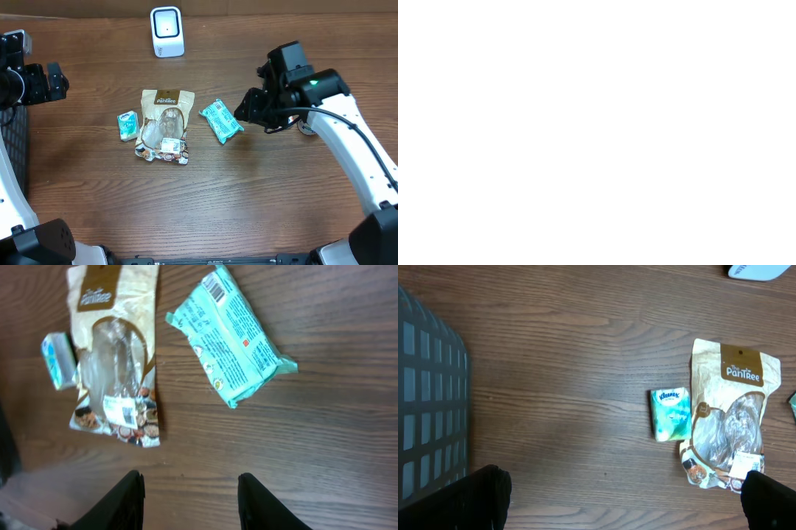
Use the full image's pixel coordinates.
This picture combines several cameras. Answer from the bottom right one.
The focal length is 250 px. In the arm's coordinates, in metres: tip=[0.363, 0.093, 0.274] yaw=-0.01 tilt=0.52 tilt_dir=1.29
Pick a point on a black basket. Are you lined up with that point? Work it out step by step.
Black basket: at (417, 391)
Where the gripper would land: (593, 422)
Gap right in the image: about -0.151 m
Gap up in the image: about 0.037 m
Image right, in the arm's axes = (cos(yaw), sin(yaw)) = (cos(-0.01), sin(-0.01)) = (1.000, -0.010)
Image up, in the arm's axes = (-sin(yaw), cos(yaw)) = (0.010, 1.000)
Move = gap right * image right + gap up * image up = -0.151 * (1.000, -0.010) + 0.037 * (0.010, 1.000) = (-0.151, 0.039) m
New position = tip + move = (0.363, 0.093) + (-0.151, 0.039) = (0.212, 0.132) m
Distance to move = sqrt((-0.151)^2 + 0.039^2) = 0.156 m
Lined up (within 0.02 m)? 0.156 >= 0.02, so no
